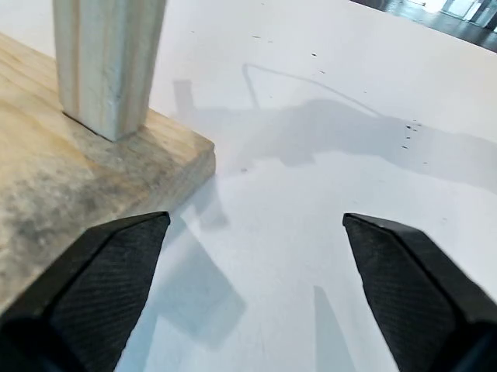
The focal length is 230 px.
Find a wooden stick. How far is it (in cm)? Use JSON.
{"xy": [106, 38], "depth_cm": 9.6}
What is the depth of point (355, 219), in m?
0.087
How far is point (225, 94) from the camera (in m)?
0.207
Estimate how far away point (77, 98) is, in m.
0.120
